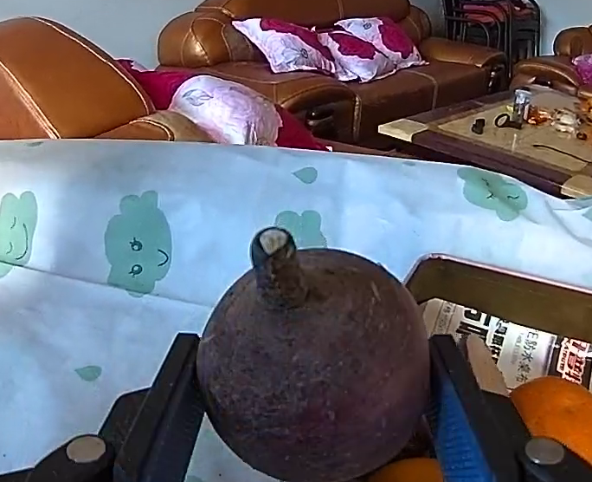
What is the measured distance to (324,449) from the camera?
0.295 feet

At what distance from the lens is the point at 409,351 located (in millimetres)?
97

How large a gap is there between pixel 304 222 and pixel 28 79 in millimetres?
1037

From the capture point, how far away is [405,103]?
2518 mm

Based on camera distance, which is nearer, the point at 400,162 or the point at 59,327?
the point at 59,327

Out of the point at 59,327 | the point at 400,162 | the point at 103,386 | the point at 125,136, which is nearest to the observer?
the point at 103,386

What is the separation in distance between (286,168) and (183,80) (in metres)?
1.190

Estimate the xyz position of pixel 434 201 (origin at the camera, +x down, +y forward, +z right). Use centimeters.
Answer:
(-2.1, 28.3, 7.6)

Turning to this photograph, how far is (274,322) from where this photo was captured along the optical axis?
0.093 meters

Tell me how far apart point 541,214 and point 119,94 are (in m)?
1.064

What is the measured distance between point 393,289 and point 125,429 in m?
0.057

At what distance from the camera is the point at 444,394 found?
0.321ft

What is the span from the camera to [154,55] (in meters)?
2.547

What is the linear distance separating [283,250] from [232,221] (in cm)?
20.5

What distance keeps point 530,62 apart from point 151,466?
12.224ft

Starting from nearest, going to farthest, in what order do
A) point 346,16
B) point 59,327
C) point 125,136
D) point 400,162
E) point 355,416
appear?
point 355,416
point 59,327
point 400,162
point 125,136
point 346,16

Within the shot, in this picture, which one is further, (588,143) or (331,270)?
(588,143)

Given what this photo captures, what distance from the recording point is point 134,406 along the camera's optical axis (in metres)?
0.091

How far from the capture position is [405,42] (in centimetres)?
300.9

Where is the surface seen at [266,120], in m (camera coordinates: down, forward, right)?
(-0.316, 1.380, -0.080)

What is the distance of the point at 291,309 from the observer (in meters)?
0.094

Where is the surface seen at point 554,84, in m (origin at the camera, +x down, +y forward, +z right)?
(-1.001, 3.061, 1.682)

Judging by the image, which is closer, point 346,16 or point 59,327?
point 59,327
